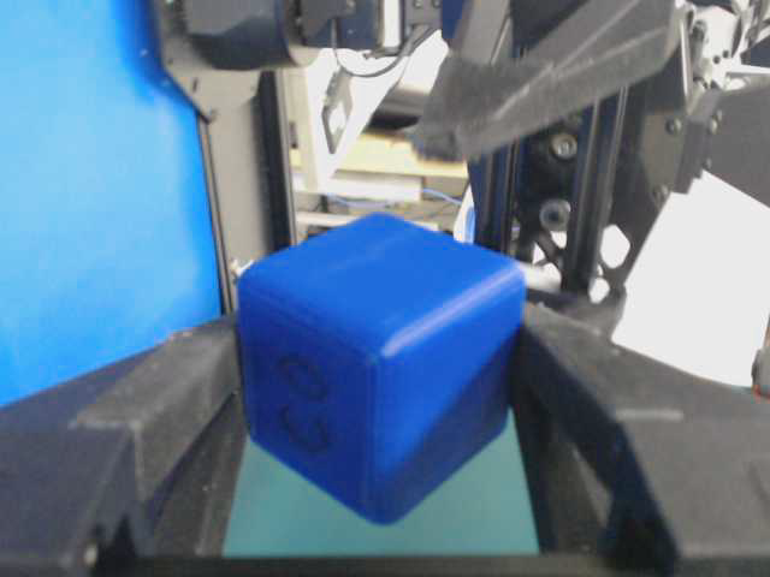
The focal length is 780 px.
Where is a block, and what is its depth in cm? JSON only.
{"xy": [378, 327], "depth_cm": 12.1}
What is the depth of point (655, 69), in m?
0.194
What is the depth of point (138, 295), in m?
0.583
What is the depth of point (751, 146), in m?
0.261
